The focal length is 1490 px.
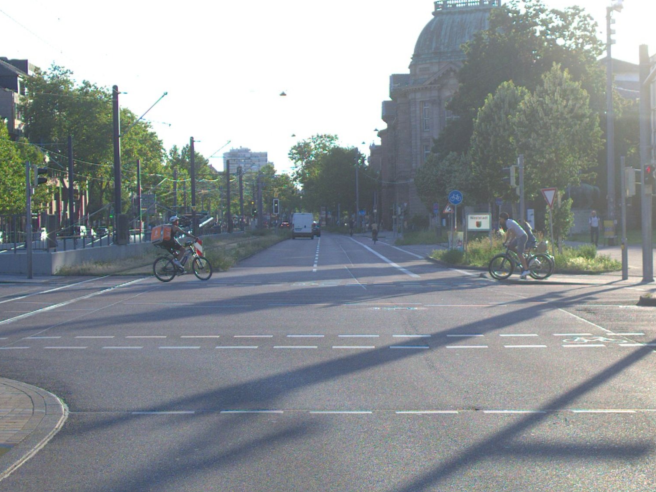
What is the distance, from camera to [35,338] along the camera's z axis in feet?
66.1

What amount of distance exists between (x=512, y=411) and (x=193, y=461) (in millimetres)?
3574

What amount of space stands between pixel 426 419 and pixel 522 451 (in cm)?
167

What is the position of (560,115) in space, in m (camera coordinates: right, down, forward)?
(8.69, -4.85, 55.39)

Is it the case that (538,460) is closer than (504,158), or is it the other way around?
(538,460)

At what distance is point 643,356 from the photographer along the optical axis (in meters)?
17.0

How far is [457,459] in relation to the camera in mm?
9720

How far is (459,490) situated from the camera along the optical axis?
8613mm

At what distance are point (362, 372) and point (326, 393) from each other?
1.75 m

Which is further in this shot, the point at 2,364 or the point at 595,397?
the point at 2,364

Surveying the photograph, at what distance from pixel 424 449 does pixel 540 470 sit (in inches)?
43.3

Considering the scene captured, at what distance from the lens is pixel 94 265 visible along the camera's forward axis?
46102mm

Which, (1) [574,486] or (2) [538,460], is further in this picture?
(2) [538,460]

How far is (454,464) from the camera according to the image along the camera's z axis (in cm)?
941

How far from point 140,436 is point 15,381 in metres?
3.91

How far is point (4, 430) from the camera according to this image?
11.0 metres

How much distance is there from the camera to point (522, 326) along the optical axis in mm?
21825

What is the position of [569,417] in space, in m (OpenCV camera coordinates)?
(1.93, 1.36, 11.85)

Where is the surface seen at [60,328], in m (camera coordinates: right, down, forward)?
(-3.94, 1.20, 22.00)

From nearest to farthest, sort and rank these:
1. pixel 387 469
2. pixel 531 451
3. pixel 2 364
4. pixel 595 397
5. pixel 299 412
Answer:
pixel 387 469
pixel 531 451
pixel 299 412
pixel 595 397
pixel 2 364

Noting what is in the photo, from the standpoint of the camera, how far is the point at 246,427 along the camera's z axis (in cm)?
1131

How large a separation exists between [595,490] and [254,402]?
4.70 metres

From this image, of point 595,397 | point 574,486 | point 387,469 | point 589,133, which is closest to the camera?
point 574,486
